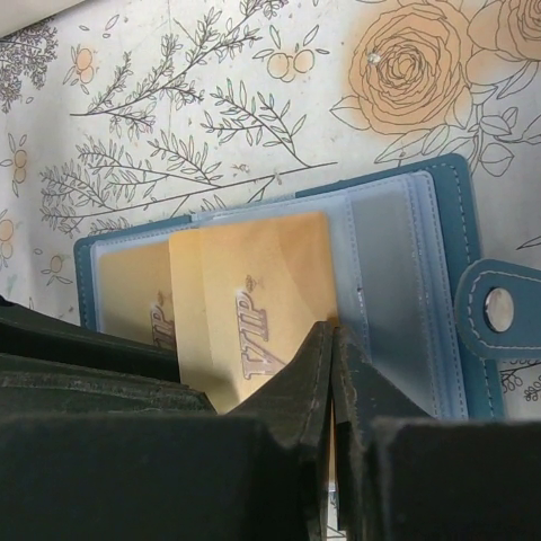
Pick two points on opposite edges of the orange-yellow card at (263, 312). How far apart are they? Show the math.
Actual span ≈ 5.5 cm
Opposite edges: (176, 323), (336, 303)
Apparent span = √((336 − 176)² + (323 − 303)²) = 161 px
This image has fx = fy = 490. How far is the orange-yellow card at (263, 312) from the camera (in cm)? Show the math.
Distance = focal length × actual span ÷ apparent span = 490 × 5.5 ÷ 161 = 16.7 cm
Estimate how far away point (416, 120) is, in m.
0.151
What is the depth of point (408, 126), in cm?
15.3
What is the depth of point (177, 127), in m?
0.194
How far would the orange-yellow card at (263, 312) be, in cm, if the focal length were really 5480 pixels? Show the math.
Distance = focal length × actual span ÷ apparent span = 5480 × 5.5 ÷ 161 = 187.2 cm
